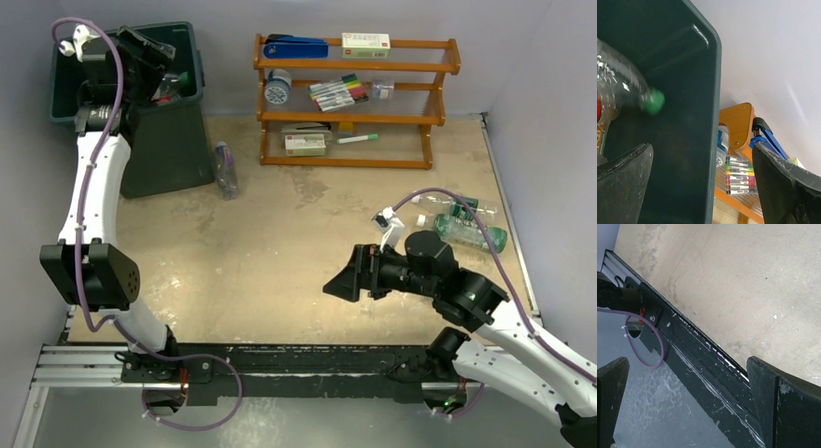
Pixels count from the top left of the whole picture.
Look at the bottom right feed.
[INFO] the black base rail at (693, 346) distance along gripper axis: 0.162 meters
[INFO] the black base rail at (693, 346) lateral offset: Right by 0.010 meters
